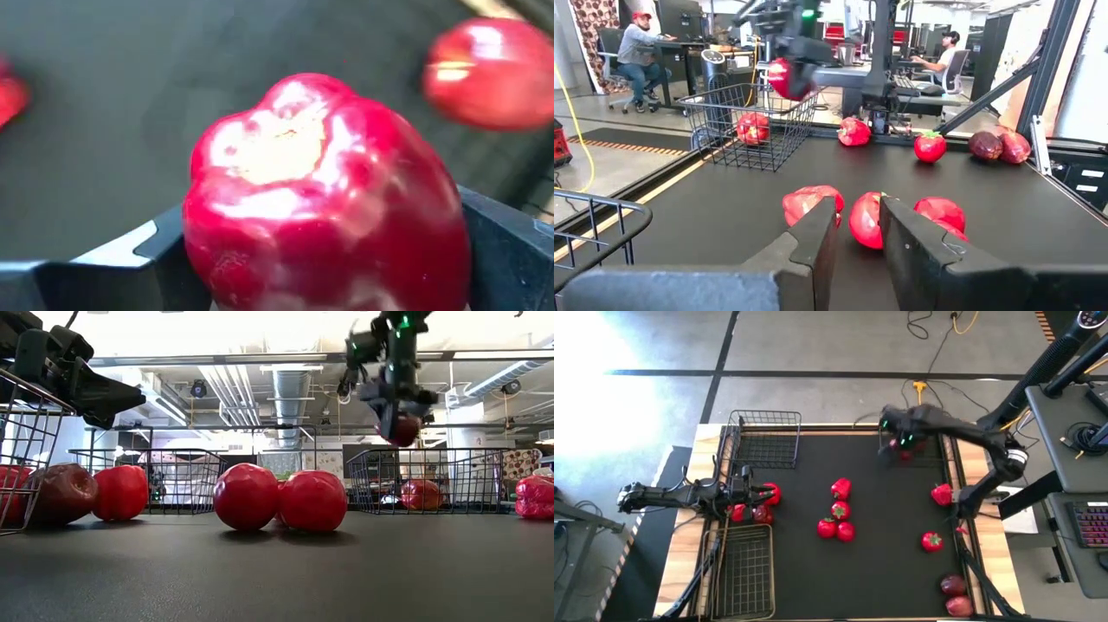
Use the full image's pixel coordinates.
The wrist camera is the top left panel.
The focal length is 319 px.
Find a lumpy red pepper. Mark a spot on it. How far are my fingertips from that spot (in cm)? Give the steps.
Where the fingertips would meet: pixel (343, 199), depth: about 10.9 cm
Lumpy red pepper: pixel (327, 204), depth: about 5.8 cm
Forward = object depth - fingertip depth = 5.8 - 10.9 = -5.1 cm
Right of the fingertips: about -0.8 cm
Down from the fingertips: about -0.8 cm
Distance = sqrt(forward^2 + right^2 + down^2) = sqrt((-5.1)^2 + (-0.8)^2 + (-0.8)^2) = 5.2 cm
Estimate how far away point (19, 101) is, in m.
0.222
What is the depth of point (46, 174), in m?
0.239
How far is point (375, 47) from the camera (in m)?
0.244
